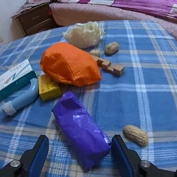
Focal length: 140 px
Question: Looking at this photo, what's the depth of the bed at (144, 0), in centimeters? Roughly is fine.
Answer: About 56 cm from the camera.

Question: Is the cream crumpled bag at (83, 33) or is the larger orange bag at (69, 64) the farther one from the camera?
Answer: The cream crumpled bag is the more distant one.

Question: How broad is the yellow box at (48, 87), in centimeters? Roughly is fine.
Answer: 3 cm wide.

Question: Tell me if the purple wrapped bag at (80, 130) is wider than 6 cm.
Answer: No.

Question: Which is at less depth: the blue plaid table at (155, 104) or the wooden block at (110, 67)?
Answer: The blue plaid table is closer to the camera.

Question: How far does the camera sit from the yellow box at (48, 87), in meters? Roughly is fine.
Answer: That's 0.18 m.

